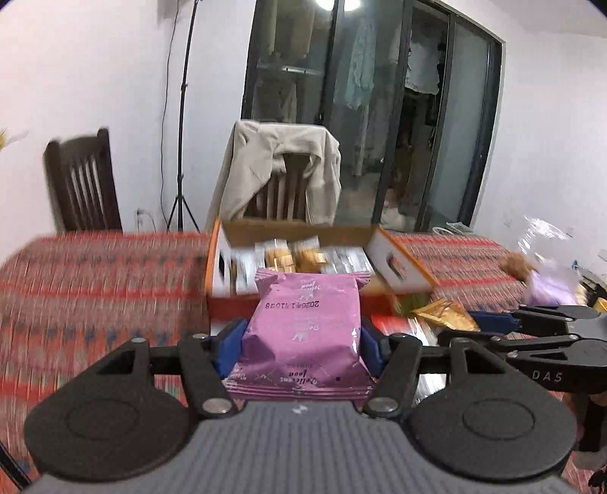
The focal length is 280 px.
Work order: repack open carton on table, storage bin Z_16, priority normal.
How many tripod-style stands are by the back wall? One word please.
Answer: One
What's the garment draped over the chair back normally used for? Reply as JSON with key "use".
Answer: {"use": "worn over other clothes for warmth"}
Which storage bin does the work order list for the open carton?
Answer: The work order lists storage bin Z_16.
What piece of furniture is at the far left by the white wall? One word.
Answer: Chair
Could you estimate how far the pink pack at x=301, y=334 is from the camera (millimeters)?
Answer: Approx. 124mm.
